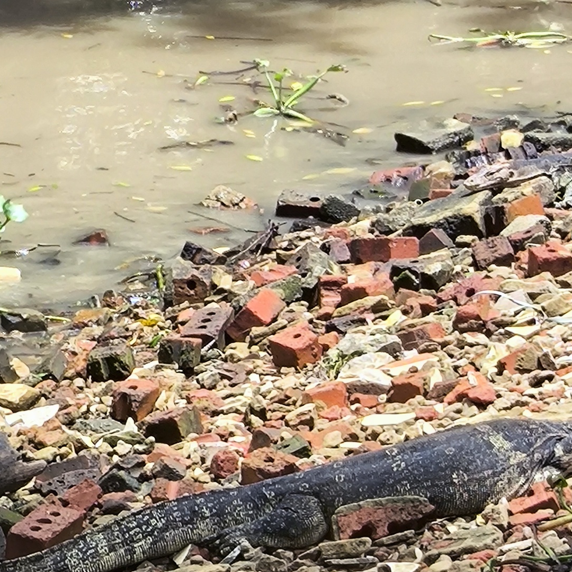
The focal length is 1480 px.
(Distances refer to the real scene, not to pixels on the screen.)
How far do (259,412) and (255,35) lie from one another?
17.6 feet

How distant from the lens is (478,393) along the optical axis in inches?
184

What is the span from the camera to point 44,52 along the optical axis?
9696 mm

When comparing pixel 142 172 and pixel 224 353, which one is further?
pixel 142 172

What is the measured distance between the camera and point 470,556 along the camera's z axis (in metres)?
3.57

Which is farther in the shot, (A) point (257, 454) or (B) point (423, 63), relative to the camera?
(B) point (423, 63)

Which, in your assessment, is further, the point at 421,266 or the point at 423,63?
the point at 423,63

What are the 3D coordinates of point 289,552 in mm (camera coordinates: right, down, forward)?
(10, 700, 3914)

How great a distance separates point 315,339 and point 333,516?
1.57 m

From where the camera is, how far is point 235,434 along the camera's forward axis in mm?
4854

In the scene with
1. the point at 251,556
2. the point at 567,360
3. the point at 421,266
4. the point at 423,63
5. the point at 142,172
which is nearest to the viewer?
the point at 251,556

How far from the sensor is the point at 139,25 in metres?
10.2

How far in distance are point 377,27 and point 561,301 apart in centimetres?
502

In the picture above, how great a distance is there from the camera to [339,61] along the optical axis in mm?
9403

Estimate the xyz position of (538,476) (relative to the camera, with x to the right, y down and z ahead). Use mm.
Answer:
(675, 510, 3984)

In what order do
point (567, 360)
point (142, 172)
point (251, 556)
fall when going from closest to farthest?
point (251, 556) < point (567, 360) < point (142, 172)

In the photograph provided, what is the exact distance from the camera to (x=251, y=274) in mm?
6328

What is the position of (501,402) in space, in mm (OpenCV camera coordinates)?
(673, 363, 4649)

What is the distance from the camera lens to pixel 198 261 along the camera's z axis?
659 cm

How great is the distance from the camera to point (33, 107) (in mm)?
8761

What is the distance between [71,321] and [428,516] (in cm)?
267

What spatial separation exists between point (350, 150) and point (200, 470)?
12.2 feet

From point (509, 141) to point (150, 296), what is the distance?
2.36 metres
